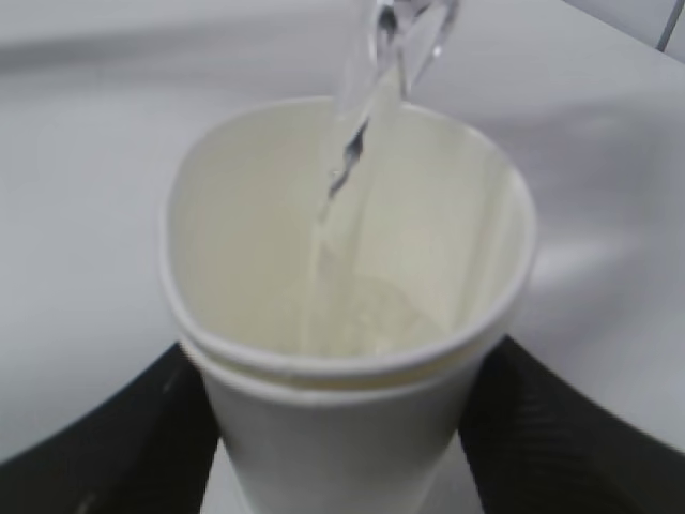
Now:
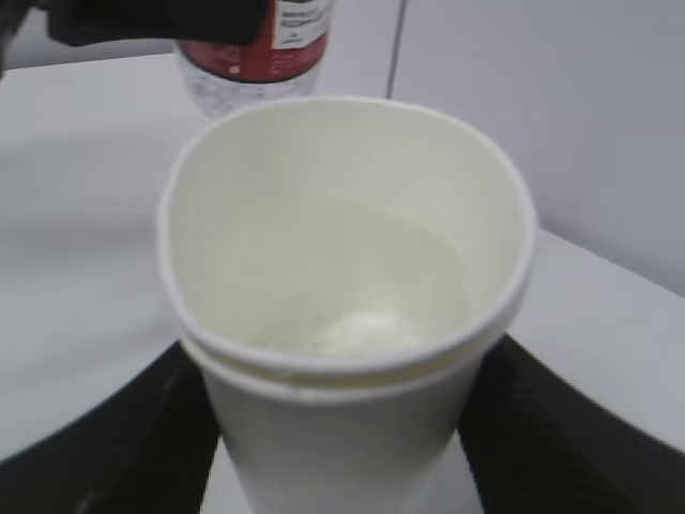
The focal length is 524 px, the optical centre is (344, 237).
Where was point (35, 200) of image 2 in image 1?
[301, 67]
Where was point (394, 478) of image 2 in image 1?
moved
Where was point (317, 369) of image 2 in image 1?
moved
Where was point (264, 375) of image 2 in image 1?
on the gripper
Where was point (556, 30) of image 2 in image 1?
out of view
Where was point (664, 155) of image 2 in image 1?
out of view
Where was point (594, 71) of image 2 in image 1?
out of view
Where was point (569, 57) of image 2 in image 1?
out of view
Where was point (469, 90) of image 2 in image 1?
out of view
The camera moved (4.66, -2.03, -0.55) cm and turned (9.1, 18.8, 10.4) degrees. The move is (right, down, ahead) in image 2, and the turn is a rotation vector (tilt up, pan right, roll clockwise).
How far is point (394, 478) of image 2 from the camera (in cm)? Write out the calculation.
Same point in image 1: it moved, so can't triangulate
Depth by eye ≈ 9.5 cm
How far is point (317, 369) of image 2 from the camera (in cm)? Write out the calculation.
Same point in image 1: it moved, so can't triangulate
Depth by eye ≈ 6.7 cm
